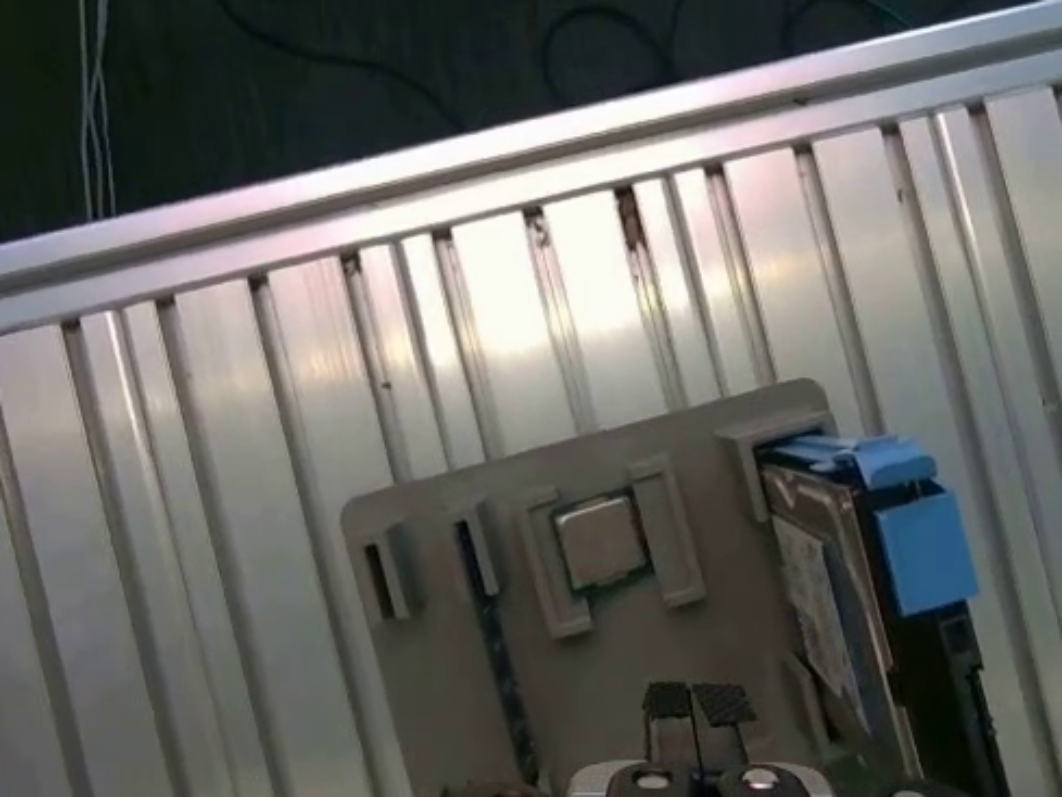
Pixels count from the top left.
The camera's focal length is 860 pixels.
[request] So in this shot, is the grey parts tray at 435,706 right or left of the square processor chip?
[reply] left
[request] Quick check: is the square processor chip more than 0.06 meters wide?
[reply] no
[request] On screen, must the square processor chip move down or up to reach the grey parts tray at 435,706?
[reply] down
